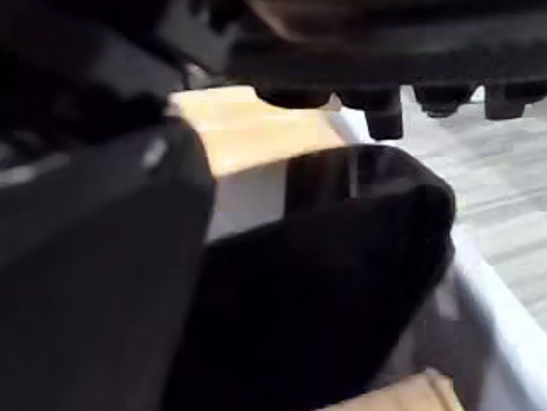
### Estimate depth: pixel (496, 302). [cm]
16.9 centimetres.

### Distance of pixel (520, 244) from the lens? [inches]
39.6 inches.

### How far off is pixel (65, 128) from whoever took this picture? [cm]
6.0 centimetres.

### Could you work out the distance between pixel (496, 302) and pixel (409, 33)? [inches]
5.5 inches.

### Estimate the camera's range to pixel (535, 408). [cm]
14.0 centimetres.

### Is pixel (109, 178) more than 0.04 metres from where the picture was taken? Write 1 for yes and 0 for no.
1

